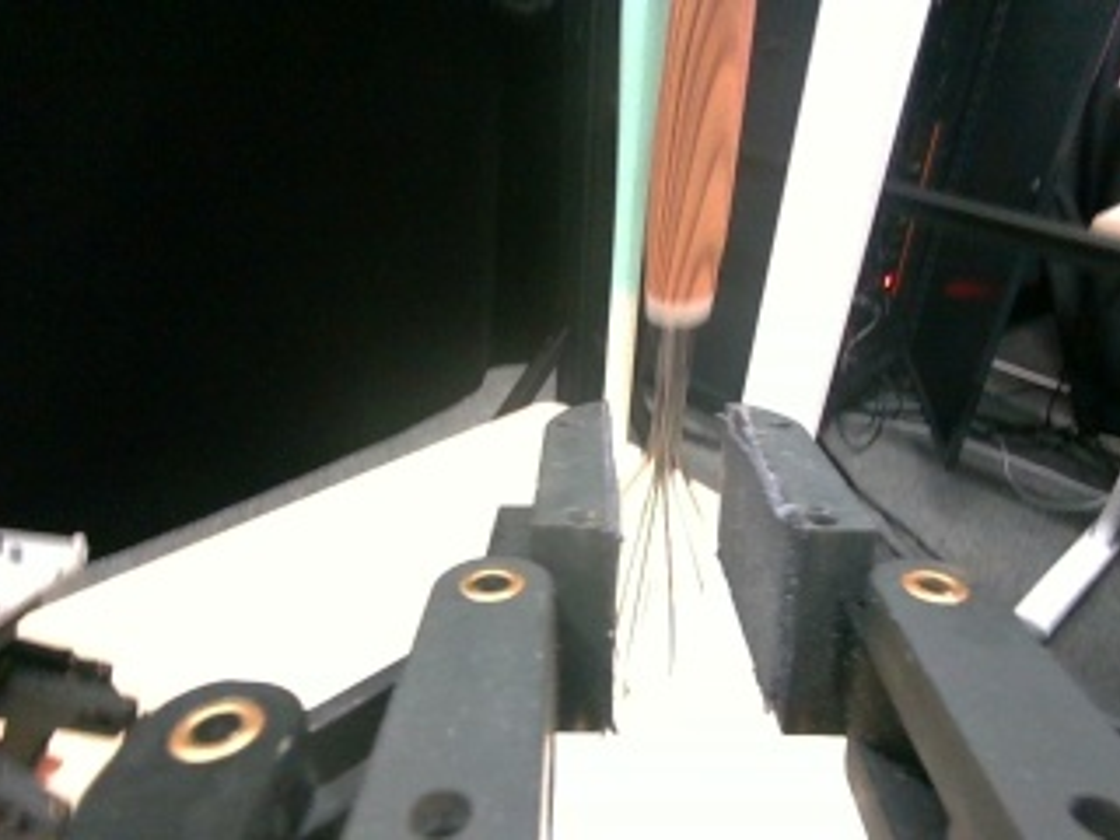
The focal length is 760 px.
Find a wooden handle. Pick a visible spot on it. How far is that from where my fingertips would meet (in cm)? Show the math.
Where the fingertips would meet: at (660, 463), depth ≈ 11.2 cm
Wooden handle: at (708, 50), depth ≈ 11.4 cm
Forward = object depth - fingertip depth = 11.4 - 11.2 = 0.2 cm
Right of the fingertips ≈ 0.7 cm
Down from the fingertips ≈ -6.2 cm
Distance = sqrt(forward^2 + right^2 + down^2) = sqrt(0.2^2 + 0.7^2 + (-6.2)^2) = 6.2 cm
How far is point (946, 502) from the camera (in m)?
1.685
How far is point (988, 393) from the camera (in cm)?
208.9
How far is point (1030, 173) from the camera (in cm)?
138.4
